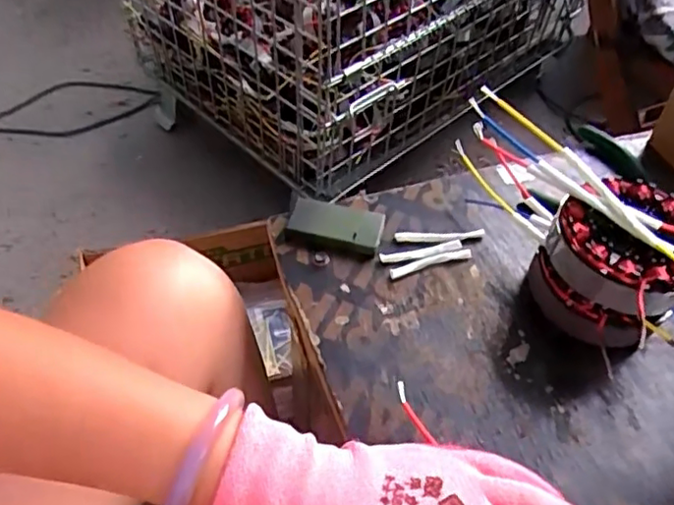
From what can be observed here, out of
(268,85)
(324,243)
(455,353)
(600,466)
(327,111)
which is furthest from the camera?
(268,85)

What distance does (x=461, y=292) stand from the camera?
426 millimetres

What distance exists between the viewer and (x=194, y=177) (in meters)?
1.260

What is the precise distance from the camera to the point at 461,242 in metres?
0.450

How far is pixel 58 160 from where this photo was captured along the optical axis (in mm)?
1345

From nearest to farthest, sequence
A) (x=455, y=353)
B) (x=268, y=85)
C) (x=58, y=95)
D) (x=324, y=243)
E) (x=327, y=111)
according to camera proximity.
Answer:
(x=455, y=353)
(x=324, y=243)
(x=327, y=111)
(x=268, y=85)
(x=58, y=95)

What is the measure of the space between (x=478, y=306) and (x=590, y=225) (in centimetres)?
9.4

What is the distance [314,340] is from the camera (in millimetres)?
401

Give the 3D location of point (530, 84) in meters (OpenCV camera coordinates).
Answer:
(0.450, -0.391, 1.429)

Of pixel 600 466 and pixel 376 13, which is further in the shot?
pixel 376 13

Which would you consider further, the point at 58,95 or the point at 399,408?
the point at 58,95

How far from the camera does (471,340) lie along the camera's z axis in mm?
405

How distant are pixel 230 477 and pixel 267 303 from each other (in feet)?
2.014

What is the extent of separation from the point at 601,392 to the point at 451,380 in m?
0.092

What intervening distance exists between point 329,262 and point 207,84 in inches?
33.59

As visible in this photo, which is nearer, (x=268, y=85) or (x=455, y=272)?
(x=455, y=272)

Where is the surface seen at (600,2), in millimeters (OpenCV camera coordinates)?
(442, -419, 1022)

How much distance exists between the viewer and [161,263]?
42.6cm

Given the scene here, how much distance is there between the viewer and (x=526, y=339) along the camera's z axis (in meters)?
0.408

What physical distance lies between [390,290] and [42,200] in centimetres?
106.6

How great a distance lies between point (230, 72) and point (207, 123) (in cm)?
18.7

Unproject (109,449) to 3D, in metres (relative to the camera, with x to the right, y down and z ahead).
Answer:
(-0.107, 0.092, 0.295)

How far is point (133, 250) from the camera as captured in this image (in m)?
0.419
